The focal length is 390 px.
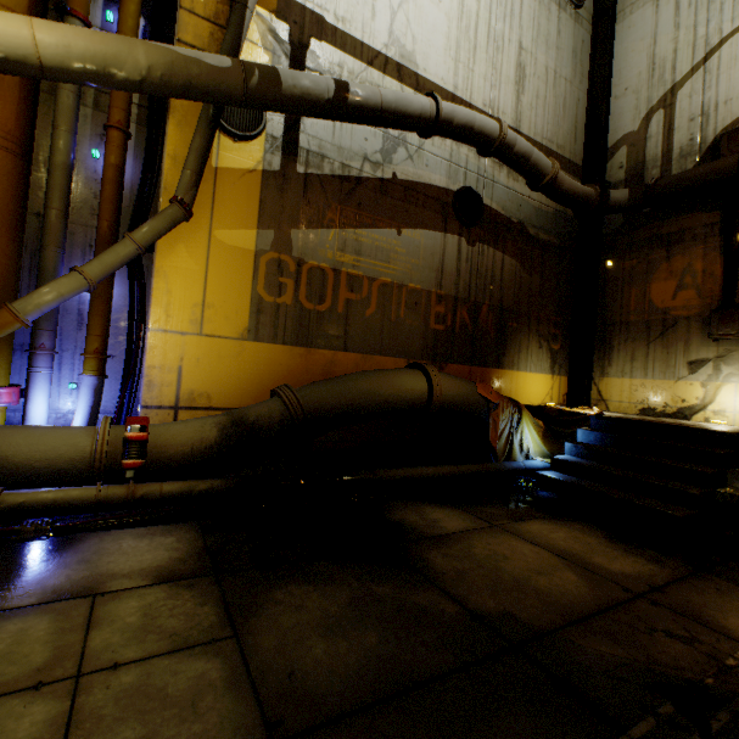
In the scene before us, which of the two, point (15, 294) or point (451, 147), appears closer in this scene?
point (15, 294)

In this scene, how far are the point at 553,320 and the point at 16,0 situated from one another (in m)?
10.5

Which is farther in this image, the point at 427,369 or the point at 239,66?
the point at 427,369

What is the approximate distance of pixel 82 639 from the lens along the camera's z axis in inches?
85.1

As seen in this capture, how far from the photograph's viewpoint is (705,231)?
789 cm

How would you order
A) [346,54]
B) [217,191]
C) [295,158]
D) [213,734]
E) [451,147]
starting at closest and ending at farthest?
[213,734] < [217,191] < [295,158] < [346,54] < [451,147]

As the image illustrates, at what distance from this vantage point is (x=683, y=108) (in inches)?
330

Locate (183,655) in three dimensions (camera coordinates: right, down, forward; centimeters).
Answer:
(-100, 154, 211)

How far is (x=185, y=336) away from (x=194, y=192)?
6.36ft

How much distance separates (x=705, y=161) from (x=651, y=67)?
293cm

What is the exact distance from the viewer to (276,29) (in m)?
6.02

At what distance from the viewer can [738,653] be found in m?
2.53

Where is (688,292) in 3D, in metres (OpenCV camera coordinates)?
(6.59, -1.59, 8.07)

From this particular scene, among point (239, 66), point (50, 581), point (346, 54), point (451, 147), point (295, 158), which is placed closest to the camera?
point (50, 581)

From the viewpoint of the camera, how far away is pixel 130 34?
510 centimetres

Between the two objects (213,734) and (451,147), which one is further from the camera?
(451,147)

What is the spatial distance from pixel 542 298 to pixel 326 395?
21.7ft

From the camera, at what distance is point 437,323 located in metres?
7.80

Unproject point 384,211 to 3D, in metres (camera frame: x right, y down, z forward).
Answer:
(0.27, -2.90, 7.09)

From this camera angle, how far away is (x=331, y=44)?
21.3 feet

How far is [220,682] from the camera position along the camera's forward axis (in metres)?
1.96

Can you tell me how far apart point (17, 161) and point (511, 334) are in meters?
8.70

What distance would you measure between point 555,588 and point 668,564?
5.07 feet
